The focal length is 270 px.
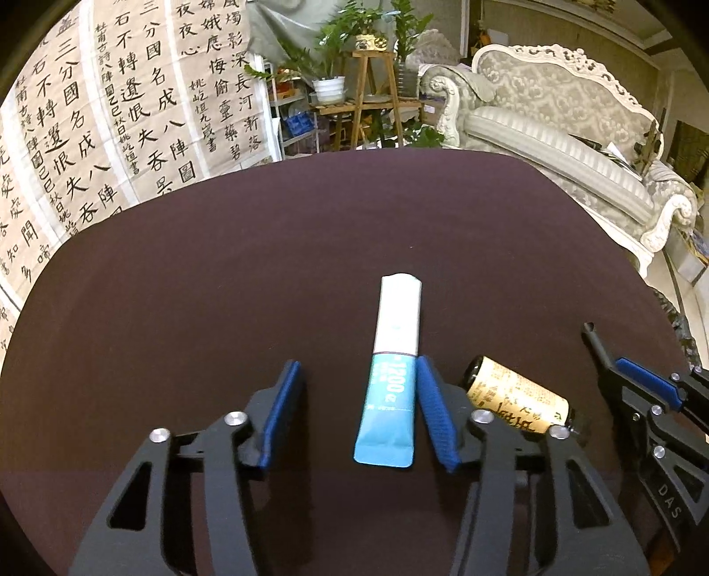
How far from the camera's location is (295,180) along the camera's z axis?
241 millimetres

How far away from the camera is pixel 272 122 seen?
943mm

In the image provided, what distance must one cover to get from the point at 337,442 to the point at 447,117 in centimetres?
174.0

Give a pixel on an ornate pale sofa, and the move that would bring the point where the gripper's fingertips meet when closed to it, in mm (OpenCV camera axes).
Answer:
[568,145], offset (1135, -863, 823)

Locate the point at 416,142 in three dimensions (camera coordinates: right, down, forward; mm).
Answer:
(317, -841, 1272)

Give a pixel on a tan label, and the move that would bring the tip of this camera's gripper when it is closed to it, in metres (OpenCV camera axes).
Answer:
(519,398), offset (0.065, 0.005, -0.041)

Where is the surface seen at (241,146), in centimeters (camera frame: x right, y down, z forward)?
(-46.5, -60.6, 88.7)

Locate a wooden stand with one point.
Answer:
(372, 75)

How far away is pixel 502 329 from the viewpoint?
0.440 ft

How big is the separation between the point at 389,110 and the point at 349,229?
1.352 meters

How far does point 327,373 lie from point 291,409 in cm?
3.0

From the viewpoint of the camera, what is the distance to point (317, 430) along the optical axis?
0.106 meters

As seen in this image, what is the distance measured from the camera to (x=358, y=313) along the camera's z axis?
0.144 metres

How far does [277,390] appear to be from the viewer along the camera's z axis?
9.3 cm

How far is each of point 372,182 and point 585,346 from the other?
21.7 centimetres

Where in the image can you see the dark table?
(221, 289)

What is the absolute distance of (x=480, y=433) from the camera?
0.224 ft

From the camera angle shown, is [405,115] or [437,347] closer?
[437,347]

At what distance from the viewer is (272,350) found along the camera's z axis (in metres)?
0.131

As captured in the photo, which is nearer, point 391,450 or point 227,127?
point 391,450

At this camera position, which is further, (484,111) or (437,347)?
(484,111)
